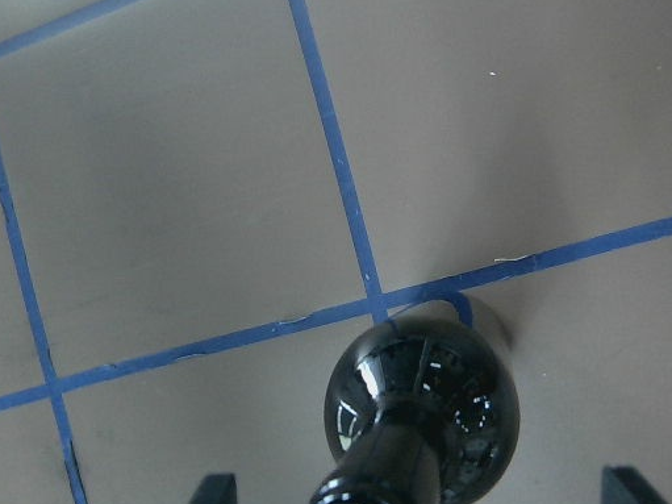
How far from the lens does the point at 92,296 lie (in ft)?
1.420

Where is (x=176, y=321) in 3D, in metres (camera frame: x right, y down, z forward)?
(-0.107, 0.047, 0.416)

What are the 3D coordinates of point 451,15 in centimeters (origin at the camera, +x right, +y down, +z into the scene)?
(7.0, -14.2, 36.3)

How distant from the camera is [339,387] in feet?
0.728

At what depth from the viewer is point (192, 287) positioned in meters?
0.413

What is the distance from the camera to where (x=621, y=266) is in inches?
13.41

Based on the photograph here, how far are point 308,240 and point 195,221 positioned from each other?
0.260ft

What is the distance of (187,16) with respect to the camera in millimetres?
409

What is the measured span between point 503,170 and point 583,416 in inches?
6.01

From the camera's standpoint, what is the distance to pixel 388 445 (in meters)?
0.153

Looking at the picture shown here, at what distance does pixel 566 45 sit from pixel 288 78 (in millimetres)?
170

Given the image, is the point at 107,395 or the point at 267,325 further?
the point at 107,395

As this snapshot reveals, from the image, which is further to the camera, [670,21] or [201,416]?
[201,416]

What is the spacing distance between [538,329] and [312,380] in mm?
145

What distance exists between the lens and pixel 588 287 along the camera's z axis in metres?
0.346

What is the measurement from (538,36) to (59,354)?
38.2 cm

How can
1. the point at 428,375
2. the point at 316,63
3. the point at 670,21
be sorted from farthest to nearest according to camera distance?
the point at 316,63 → the point at 670,21 → the point at 428,375

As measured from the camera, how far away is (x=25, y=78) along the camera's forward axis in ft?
1.453

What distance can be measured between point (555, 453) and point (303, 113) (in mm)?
259

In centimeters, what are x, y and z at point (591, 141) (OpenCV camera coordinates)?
(14.7, -6.4, 34.3)

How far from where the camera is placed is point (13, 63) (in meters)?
0.445

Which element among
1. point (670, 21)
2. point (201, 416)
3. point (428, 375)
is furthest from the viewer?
point (201, 416)

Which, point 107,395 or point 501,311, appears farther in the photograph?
point 107,395
